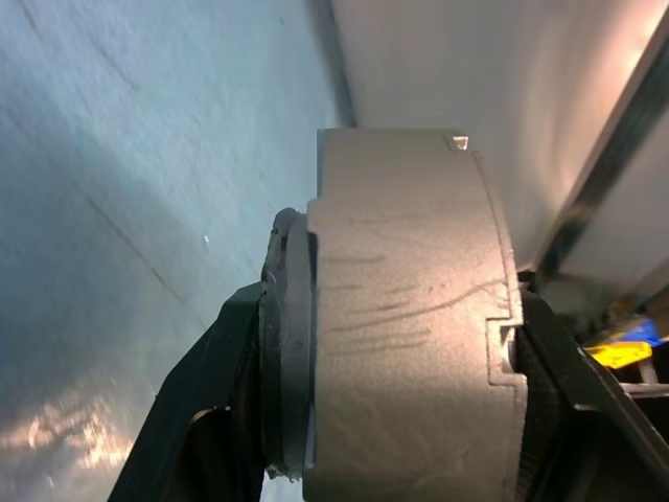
Operator: If I'm looking through this camera, how far away is point (x=82, y=58)?
Robot: Its depth is about 12.0 centimetres.
Operator: What distance is the housing side wall near (x=401, y=323) from the camera at?
Robot: I'd estimate 6.5 centimetres.
Operator: What is the distance between the housing side wall near (x=401, y=323) and point (x=428, y=324), measured point to point?
Robot: About 0.4 centimetres.
Operator: Point (x=16, y=67) — depth?
Robot: It's about 9.9 centimetres away.
